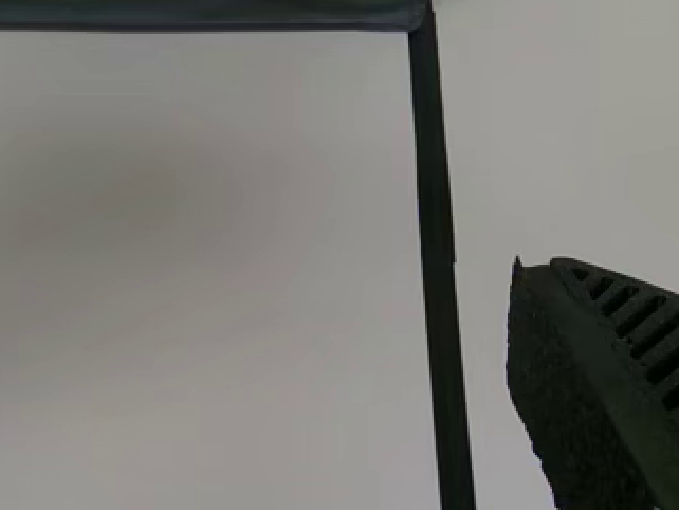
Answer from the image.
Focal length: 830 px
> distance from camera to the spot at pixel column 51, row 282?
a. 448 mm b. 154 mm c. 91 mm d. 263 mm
a
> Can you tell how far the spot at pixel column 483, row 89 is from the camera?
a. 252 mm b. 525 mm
b
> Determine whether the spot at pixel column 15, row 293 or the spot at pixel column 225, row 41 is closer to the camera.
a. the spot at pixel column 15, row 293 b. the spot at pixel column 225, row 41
a
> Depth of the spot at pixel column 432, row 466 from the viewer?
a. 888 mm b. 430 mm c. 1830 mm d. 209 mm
b
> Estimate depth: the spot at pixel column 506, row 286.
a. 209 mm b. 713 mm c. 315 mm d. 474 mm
d
